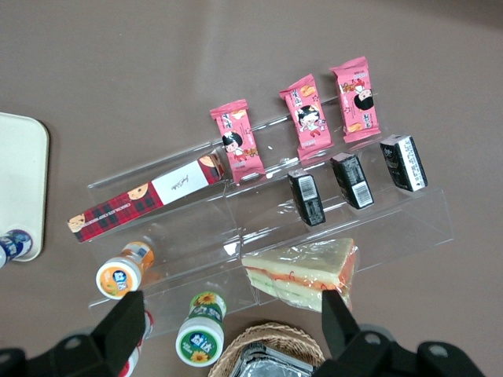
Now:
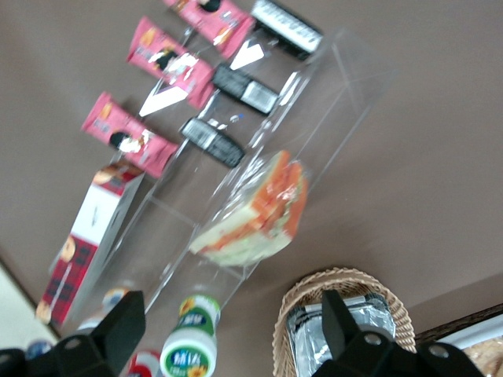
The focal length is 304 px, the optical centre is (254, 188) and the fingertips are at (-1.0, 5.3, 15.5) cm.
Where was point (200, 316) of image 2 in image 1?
[218, 315]
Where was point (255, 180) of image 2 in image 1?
[329, 250]
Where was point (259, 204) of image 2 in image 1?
[340, 277]
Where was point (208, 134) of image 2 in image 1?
[312, 193]
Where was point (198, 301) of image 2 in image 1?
[217, 299]
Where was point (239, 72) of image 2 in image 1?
[361, 170]
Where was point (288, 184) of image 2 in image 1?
[350, 268]
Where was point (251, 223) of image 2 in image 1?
[328, 286]
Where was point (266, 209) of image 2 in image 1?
[341, 283]
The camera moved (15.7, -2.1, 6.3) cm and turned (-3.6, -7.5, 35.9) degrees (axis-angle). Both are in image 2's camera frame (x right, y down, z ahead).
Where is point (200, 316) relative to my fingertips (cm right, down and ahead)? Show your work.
Match in image 1: (218, 315)
Lens distortion: small
Without the rotation = (218, 315) rotated by (3.6, 7.5, -35.9) degrees = (330, 280)
Shift in x = 330 - 200 = 130 px
Pixels from centre = 330 - 254 = 76 px
Depth = (focal length * move right - pixels from centre * move ahead) / shift = (304 * 15.7 - 76 * 6.3) / 130 = (4772.8 - 478.8) / 130 = 4294 / 130 = 33.0 cm
Right of the camera: about -6.0 cm
Down from the camera: about 14.0 cm
From the fingertips = (right, down, depth) - fingertips = (-6.0, 14.0, 33.0) - (-1.0, 5.3, 15.5) = (-5.0, 8.7, 17.5) cm
Is that point where the fingertips would close? no
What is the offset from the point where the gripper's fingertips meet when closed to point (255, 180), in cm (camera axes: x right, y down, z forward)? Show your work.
Match in image 1: (329, 250)
Lens distortion: small
Without the rotation = (329, 250) rotated by (3.6, 7.5, -35.9) degrees = (387, 164)
Shift in x = 387 - 255 = 132 px
Pixels from centre = 387 - 254 = 133 px
Depth = (focal length * move right - pixels from centre * move ahead) / shift = (304 * 15.7 - 133 * 6.3) / 132 = (4772.8 - 837.9) / 132 = 3934.9 / 132 = 29.8 cm
Right of the camera = (x - centre x) * depth / focal length = (255 - 254) * 29.8 / 304 = 0.1 cm
Down from the camera = (y - centre y) * depth / focal length = (180 - 188) * 29.8 / 304 = -0.8 cm
From the fingertips = (right, down, depth) - fingertips = (0.1, -0.8, 29.8) - (-1.0, 5.3, 15.5) = (1.1, -6.1, 14.3) cm
Is that point where the fingertips would close? no
